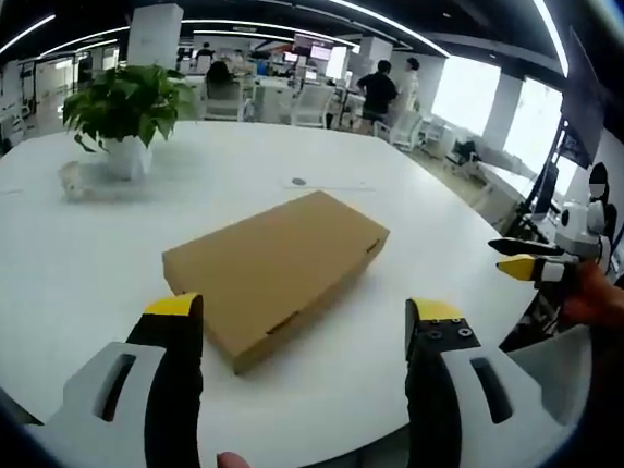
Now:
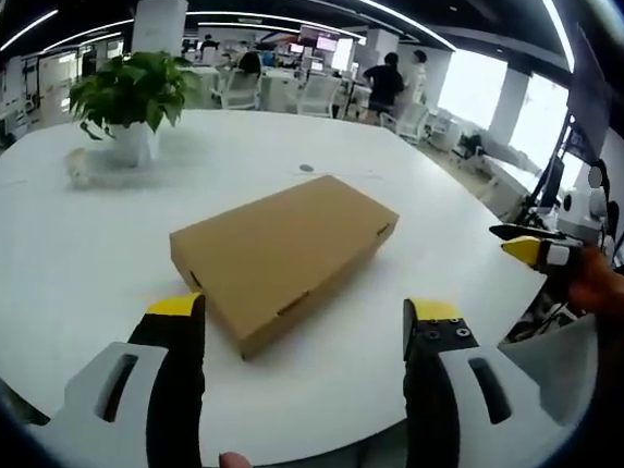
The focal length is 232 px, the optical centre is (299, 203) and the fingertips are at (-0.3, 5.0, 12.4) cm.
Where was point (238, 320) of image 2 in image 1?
[229, 338]
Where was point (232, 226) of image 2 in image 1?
[223, 245]
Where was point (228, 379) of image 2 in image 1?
[222, 392]
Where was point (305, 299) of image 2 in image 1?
[294, 319]
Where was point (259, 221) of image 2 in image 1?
[250, 240]
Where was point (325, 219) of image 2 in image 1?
[315, 237]
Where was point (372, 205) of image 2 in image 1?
[363, 221]
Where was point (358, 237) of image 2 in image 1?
[348, 255]
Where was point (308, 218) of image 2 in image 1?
[298, 236]
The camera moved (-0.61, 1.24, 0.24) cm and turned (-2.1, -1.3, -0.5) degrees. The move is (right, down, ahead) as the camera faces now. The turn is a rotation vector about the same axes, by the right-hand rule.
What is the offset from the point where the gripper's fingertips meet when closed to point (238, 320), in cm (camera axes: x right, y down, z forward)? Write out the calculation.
In image 1: (229, 338)
Lens distortion: too large to triangulate
Estimated depth ≈ 17.4 cm
Right of the camera ≈ -5.2 cm
Down from the camera ≈ 10.0 cm
Offset = (right, down, depth) - fingertips = (-5.2, 10.0, 17.4) - (-0.3, 5.0, 12.4) = (-4.9, 5.0, 5.0) cm
Between the fingers? no
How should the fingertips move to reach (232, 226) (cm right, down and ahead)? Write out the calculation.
In image 1: (223, 245)
Lens distortion: small
With the camera's turn undone = (223, 245) rotated by (2.1, 1.3, 0.5) degrees = (229, 235)
Shift in y = 235 - 226 = 9 px, too small to triangulate
Estimated depth ≈ 26.9 cm
Right of the camera ≈ -8.1 cm
Down from the camera ≈ 2.8 cm
Offset = (right, down, depth) - fingertips = (-8.1, 2.8, 26.9) - (-0.3, 5.0, 12.4) = (-7.8, -2.2, 14.5) cm
Between the fingers? no
